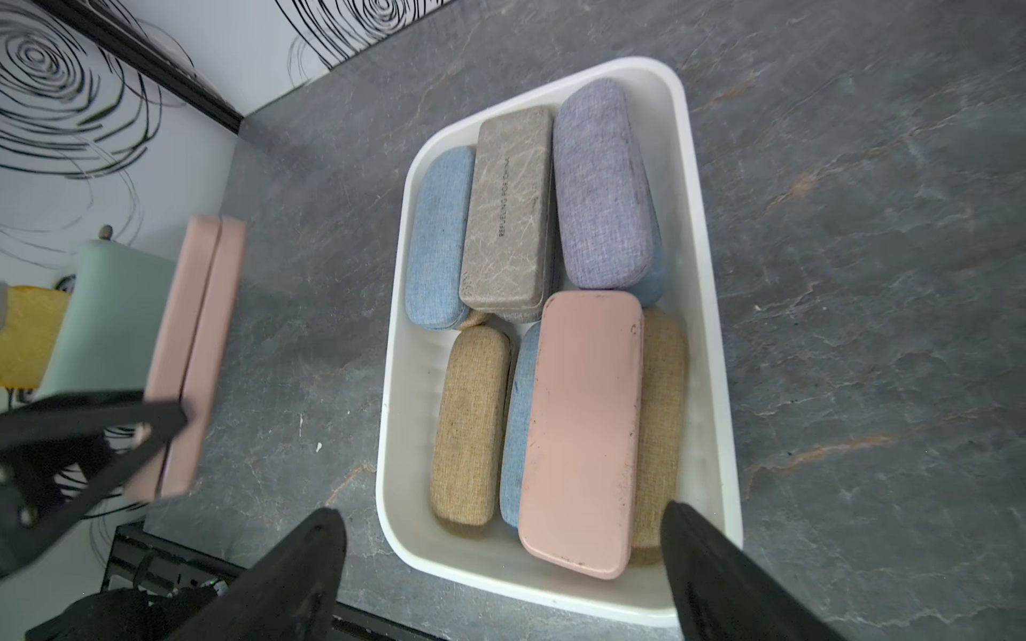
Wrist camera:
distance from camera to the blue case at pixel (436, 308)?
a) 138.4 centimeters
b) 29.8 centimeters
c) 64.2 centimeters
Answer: b
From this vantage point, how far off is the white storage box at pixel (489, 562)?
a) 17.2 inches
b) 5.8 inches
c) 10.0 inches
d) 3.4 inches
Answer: c
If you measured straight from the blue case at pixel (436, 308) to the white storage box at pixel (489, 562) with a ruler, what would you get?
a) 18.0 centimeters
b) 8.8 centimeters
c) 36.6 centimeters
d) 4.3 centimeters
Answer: a
